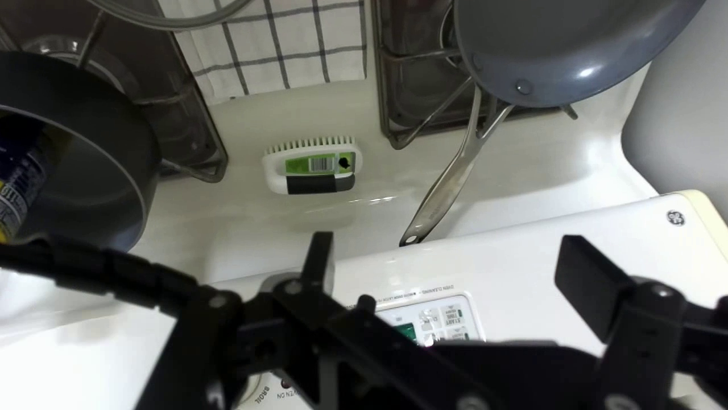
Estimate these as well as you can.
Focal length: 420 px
Q1. does pixel (x=377, y=145) sit closer to the lens than pixel (x=134, y=147) does
True or false?
A1. False.

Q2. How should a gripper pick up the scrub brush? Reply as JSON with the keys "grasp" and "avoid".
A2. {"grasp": "close the jaws across the narrow sides of the brush body", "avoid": "pressing on or bending the bristles"}

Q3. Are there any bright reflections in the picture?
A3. Yes, light glints off the shiny white stove surface and the pan on the right.

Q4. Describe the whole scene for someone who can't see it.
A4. A robot gripper is held over a white stove with dark burner areas and metal grates. Dark cookware sits on both sides, with a checked cloth, a scrub brush and a metal-handled utensil between them. The stove's control panel is partly hidden behind the black gripper.

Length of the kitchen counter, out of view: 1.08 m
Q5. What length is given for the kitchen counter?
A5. 1.08 m

Q6. What's the extra depth of pixel (x=133, y=105) beyond pixel (x=341, y=340) in inches? Reply in plain English.
A6. My estimate is 10.3 inches.

Q7. distance from camera to the white brush at (x=313, y=165) in inches? Reply in plain English.
A7. The white brush at (x=313, y=165) sits about 17.7 inches away.

